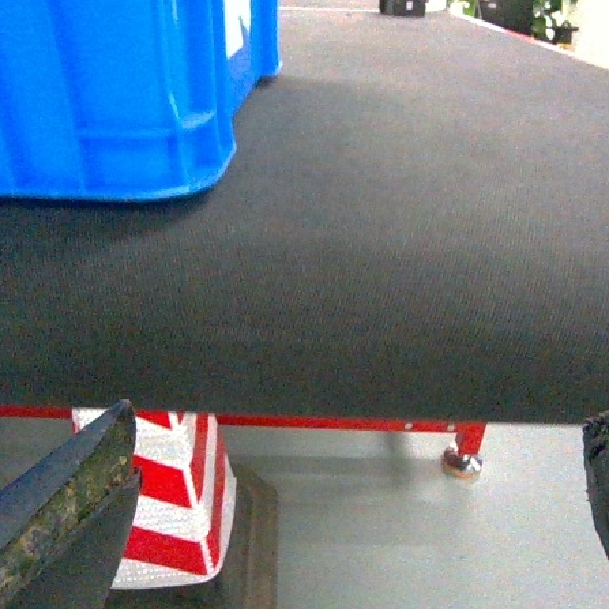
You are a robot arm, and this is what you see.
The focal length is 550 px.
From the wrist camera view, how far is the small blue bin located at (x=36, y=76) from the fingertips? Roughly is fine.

8 inches

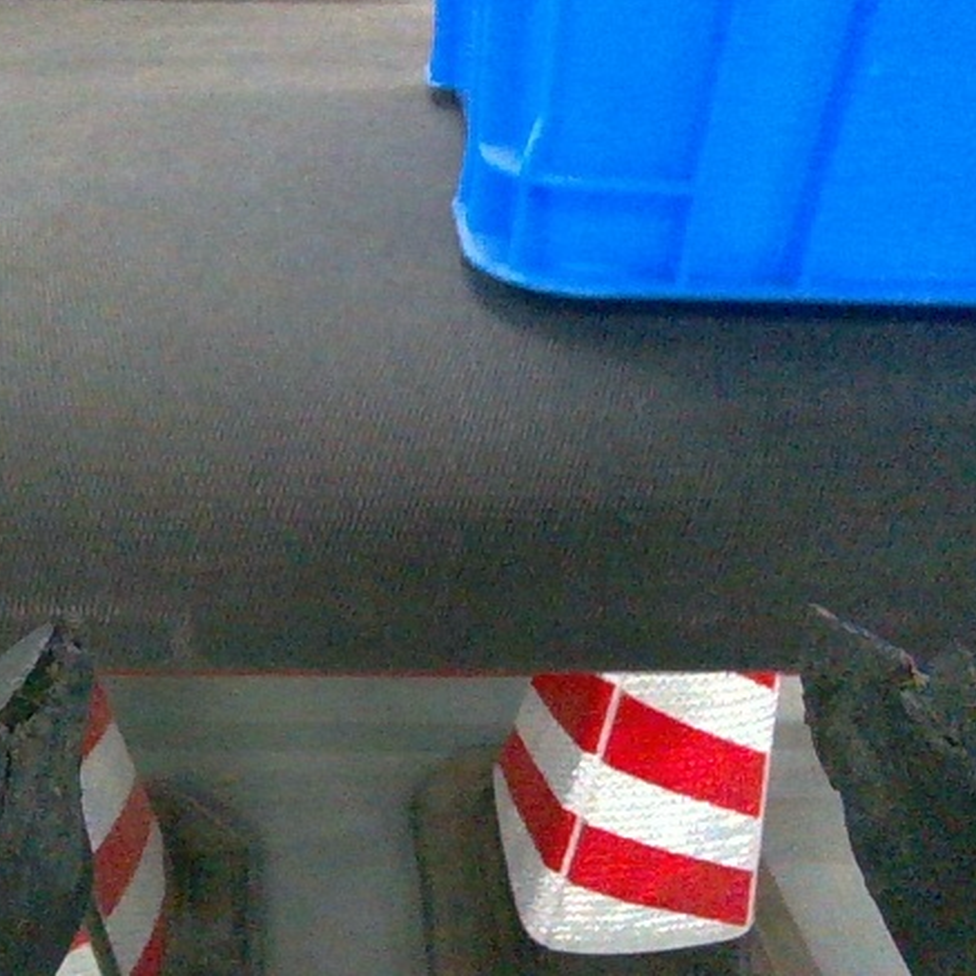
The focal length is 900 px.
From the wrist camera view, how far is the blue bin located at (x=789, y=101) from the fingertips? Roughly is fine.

7 inches

